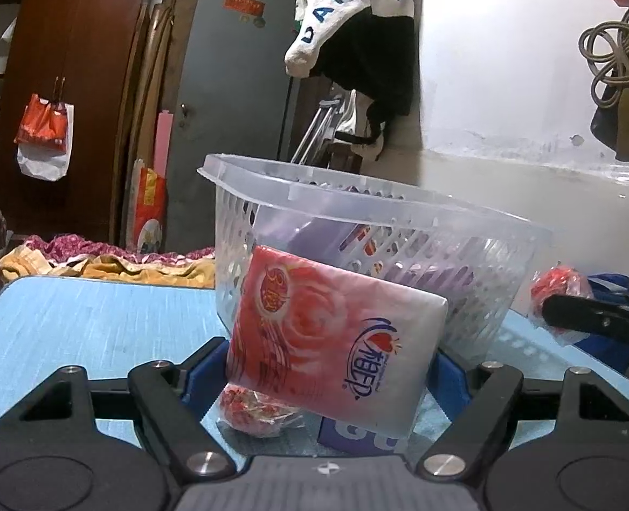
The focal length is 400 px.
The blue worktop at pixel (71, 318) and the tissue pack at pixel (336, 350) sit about 233 mm from each other.
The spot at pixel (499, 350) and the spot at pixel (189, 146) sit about 2496 mm from each other.
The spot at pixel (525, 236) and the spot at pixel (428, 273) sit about 96 mm from each other.
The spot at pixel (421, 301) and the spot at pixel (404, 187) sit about 339 mm from each other.
